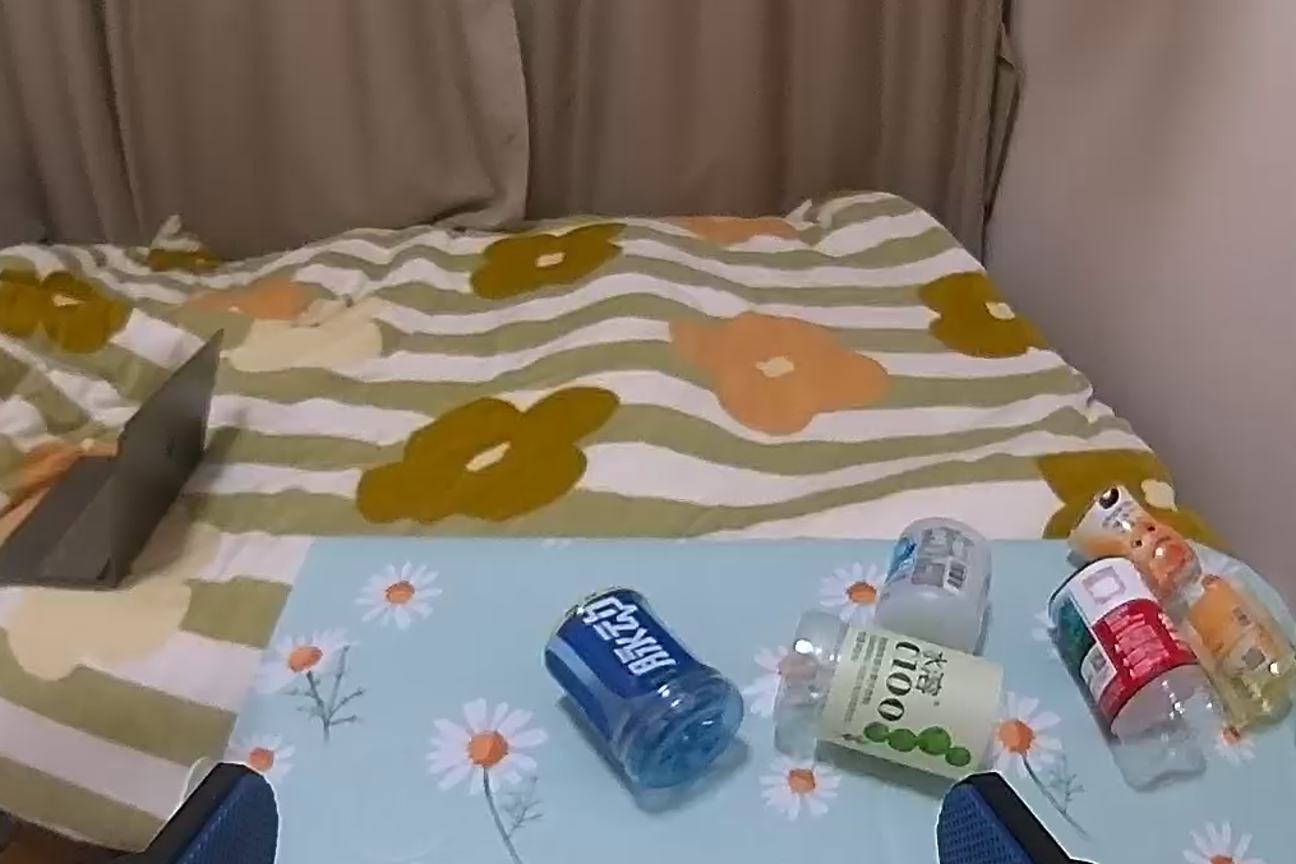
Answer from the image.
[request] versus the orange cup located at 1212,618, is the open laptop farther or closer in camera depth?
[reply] farther
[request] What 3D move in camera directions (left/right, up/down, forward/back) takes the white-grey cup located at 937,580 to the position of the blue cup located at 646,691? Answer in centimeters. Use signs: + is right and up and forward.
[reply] (-15.8, -4.7, -4.6)
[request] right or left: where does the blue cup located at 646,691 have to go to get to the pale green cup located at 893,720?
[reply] right
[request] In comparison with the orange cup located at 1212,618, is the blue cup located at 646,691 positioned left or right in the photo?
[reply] left
